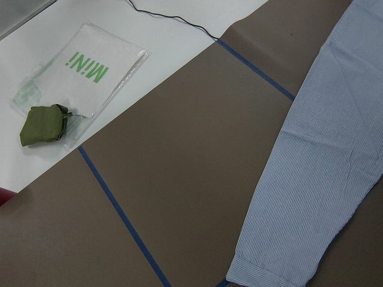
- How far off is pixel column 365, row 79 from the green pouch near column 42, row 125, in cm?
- 75.9 centimetres.
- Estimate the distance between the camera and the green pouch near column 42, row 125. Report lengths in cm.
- 73.3 centimetres.
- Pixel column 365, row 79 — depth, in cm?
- 53.6 centimetres.
